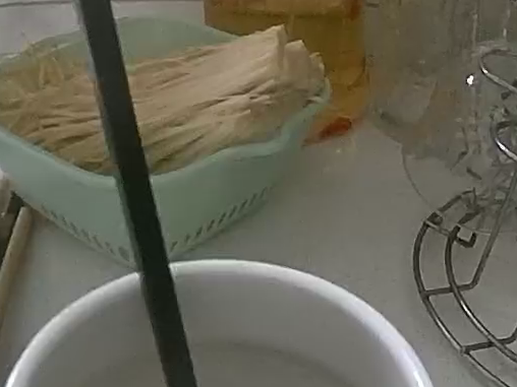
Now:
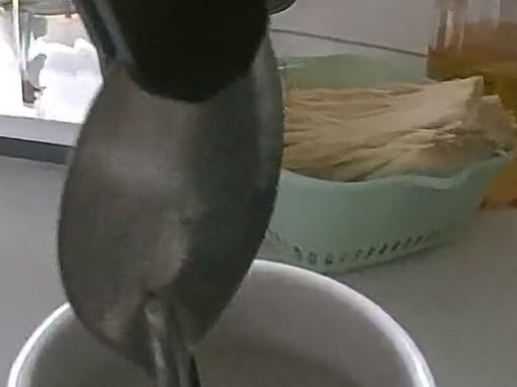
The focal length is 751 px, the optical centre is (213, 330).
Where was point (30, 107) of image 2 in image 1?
out of view
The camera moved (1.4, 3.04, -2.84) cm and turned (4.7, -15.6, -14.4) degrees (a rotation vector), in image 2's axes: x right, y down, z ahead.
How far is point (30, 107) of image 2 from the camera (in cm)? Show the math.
Match in image 1: out of view, so can't triangulate
Estimated depth ~ 44.9 cm
